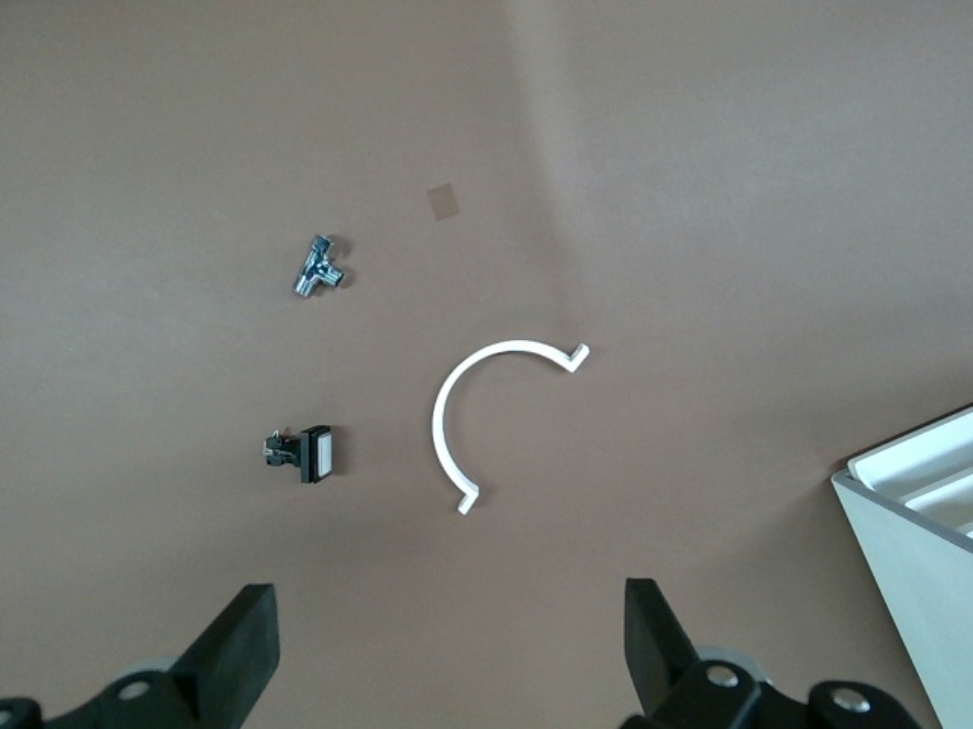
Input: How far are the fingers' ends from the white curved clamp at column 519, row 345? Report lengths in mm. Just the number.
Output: 407
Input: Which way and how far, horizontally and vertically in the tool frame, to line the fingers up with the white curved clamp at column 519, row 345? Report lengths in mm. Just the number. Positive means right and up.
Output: (36, 51)
